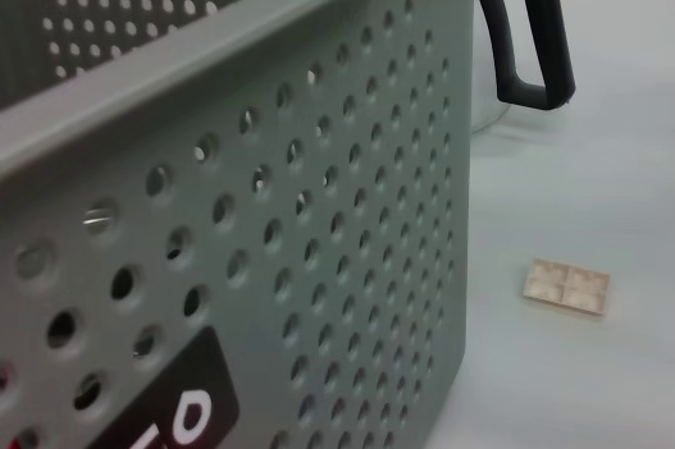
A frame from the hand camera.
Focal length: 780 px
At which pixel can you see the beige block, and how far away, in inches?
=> (565, 284), 11.9 in
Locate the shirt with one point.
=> I can't find the shirt in this picture.
